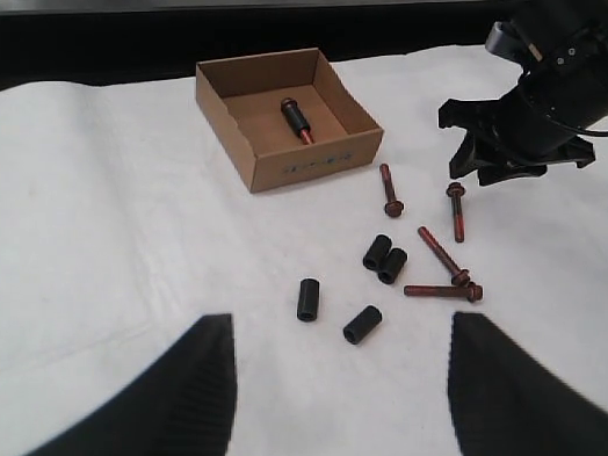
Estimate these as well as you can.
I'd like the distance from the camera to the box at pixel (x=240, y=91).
0.671 m
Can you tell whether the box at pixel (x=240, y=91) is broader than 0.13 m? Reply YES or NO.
YES
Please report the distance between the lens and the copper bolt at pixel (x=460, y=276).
0.553 m
